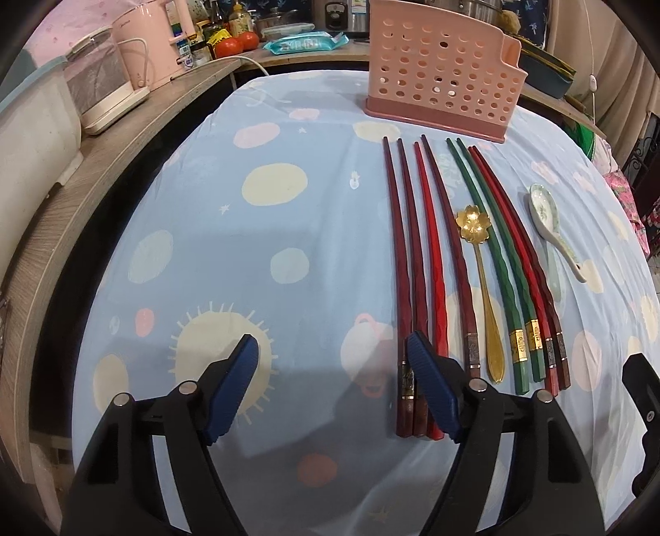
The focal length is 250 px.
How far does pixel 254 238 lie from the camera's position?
0.163 m

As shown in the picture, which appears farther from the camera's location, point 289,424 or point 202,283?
point 202,283

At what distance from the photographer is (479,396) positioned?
0.206 ft

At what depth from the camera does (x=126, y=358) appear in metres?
0.120

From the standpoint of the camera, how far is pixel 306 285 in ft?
0.475

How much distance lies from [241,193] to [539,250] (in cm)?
24.4

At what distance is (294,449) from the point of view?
0.099 m

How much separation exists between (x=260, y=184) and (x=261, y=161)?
0.032 m

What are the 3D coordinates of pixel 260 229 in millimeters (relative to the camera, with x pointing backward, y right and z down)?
(-167, -48, -26)

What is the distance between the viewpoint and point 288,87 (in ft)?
1.013

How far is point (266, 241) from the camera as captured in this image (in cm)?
16.1

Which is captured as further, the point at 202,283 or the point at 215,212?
the point at 215,212

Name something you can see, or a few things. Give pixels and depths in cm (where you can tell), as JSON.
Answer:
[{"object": "kettle", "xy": [150, 42]}, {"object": "bright red chopstick", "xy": [437, 268], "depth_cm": 14.5}, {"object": "green chopsticks", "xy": [501, 264], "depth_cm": 14.3}, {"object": "ceramic soup spoon", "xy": [551, 222]}, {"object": "gold flower spoon", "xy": [484, 289], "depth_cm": 14.0}, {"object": "dark red chopsticks", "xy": [405, 289], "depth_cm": 14.0}]

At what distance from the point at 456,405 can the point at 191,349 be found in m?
0.134

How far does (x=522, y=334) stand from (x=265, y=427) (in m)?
0.154

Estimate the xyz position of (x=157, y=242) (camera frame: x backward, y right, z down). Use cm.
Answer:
(-16.6, -13.7, -2.0)

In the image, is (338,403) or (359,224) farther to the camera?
(359,224)

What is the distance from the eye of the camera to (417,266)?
0.484 ft
